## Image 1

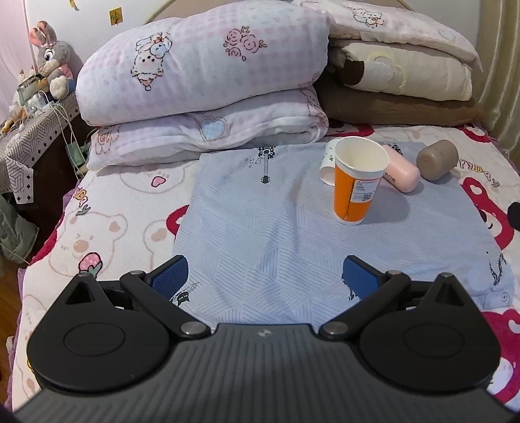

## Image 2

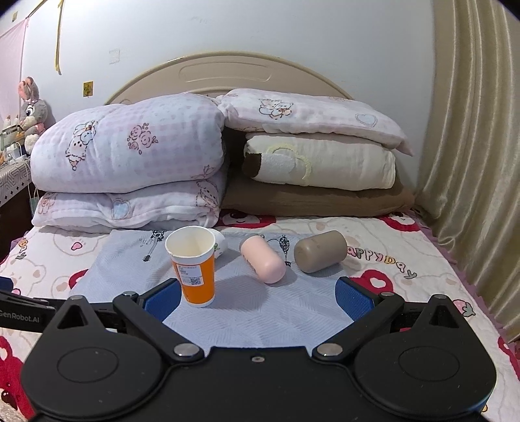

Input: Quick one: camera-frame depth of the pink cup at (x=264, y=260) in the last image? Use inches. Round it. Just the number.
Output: 19
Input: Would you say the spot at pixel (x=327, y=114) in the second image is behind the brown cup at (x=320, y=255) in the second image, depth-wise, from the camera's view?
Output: yes
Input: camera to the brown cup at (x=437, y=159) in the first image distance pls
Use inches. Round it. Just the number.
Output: 16
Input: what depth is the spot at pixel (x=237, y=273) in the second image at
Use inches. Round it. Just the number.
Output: 20
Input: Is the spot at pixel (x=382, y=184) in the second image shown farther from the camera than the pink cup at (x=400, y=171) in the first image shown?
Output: yes
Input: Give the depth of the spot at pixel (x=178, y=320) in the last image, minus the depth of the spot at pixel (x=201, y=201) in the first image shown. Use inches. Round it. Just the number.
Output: -3
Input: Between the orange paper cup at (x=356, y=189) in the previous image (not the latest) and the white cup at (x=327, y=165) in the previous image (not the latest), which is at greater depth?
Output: white cup
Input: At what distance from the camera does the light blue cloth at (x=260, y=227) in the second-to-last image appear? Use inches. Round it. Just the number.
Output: 17
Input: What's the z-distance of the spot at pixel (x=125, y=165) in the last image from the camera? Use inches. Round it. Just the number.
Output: 21
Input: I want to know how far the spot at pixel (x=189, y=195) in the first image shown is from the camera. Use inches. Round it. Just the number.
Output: 21
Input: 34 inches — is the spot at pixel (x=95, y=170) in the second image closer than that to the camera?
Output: yes
